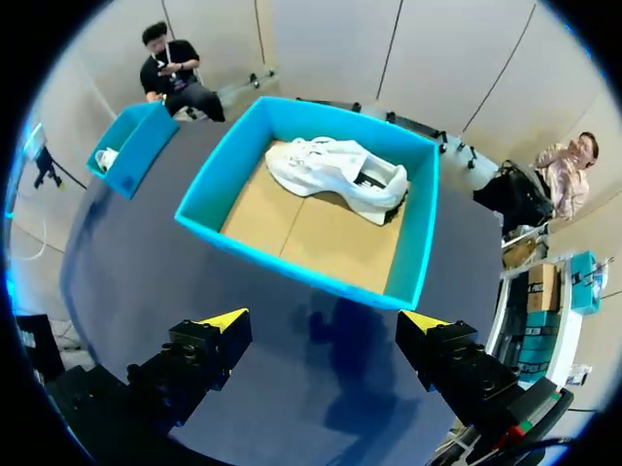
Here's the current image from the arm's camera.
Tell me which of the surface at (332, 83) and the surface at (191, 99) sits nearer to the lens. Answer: the surface at (191, 99)
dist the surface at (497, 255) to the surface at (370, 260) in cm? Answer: 37 cm
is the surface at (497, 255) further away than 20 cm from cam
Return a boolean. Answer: true
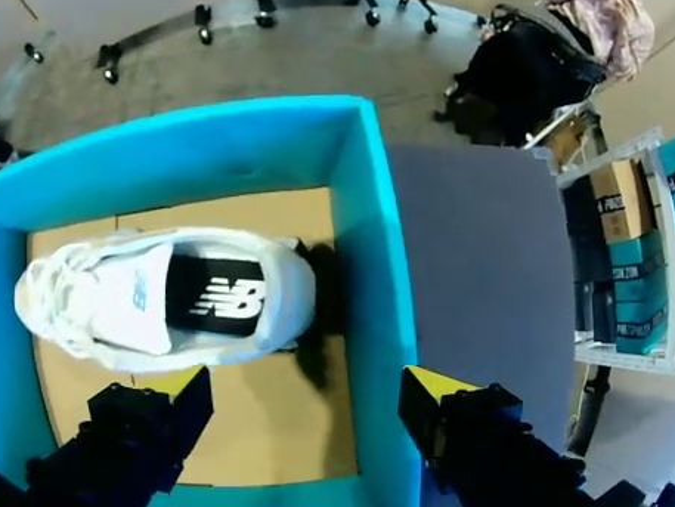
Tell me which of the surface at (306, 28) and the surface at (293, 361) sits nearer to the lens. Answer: the surface at (293, 361)
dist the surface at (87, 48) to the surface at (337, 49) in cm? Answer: 124 cm
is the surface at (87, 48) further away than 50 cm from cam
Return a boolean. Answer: true
